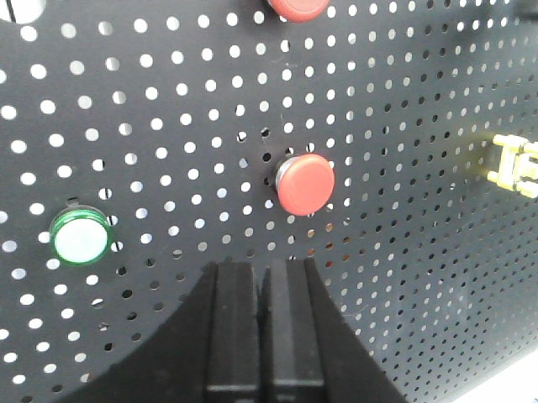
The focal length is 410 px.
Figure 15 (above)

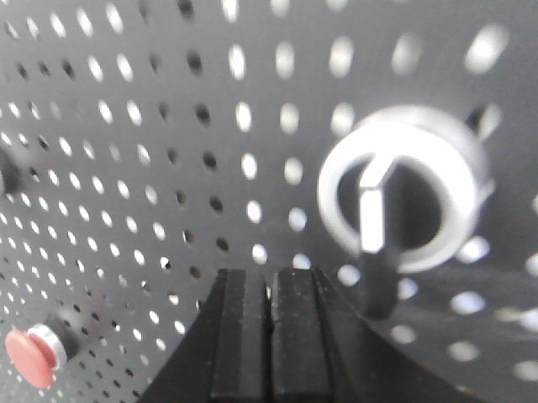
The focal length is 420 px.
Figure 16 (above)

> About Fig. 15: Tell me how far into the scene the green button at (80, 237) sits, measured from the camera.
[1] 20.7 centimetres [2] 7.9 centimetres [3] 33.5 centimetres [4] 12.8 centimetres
1
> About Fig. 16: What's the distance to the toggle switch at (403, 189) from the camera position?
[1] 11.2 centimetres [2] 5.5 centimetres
1
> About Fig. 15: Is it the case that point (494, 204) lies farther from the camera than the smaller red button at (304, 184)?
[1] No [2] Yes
2
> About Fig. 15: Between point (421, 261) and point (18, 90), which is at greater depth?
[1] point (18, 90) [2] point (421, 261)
2
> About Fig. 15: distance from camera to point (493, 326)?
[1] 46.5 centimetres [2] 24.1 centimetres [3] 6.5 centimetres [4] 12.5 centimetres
1
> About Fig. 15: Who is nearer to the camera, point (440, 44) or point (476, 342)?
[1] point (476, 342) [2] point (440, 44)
2
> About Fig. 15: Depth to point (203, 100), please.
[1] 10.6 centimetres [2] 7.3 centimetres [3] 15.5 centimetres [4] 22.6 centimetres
4
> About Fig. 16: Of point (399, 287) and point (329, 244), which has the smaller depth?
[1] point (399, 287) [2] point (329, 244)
1
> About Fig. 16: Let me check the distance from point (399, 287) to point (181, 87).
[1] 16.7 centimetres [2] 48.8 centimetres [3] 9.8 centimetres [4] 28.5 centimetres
3
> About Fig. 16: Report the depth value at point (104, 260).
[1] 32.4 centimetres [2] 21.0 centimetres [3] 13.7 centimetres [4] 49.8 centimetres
2
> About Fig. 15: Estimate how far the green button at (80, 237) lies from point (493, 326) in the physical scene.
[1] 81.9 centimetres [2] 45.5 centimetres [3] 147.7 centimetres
2
